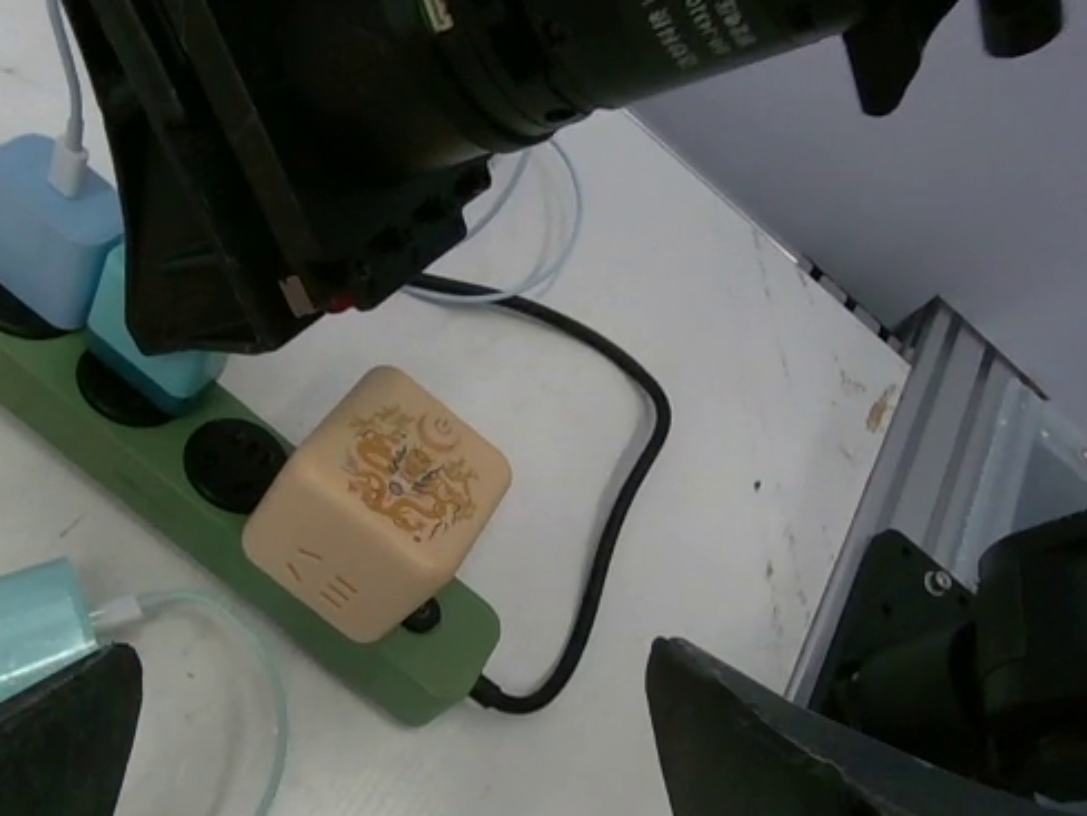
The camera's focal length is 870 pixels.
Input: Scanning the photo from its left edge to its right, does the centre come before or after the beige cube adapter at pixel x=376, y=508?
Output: After.
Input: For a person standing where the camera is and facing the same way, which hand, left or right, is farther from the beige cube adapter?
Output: Right.
